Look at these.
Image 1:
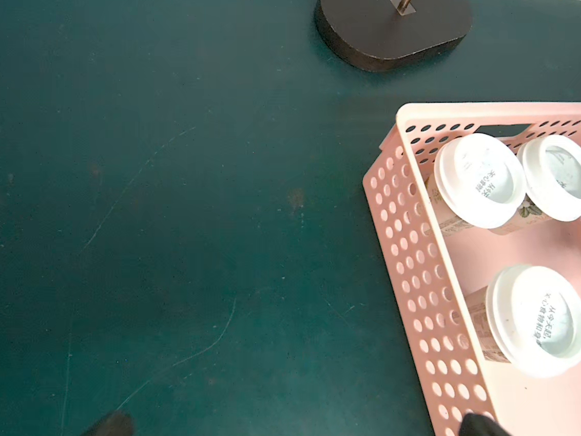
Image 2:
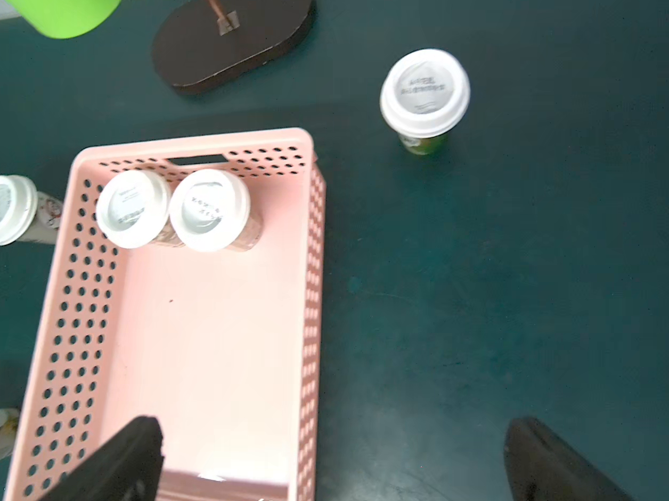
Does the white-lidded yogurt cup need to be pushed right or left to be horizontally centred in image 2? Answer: right
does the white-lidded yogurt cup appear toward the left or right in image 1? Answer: right
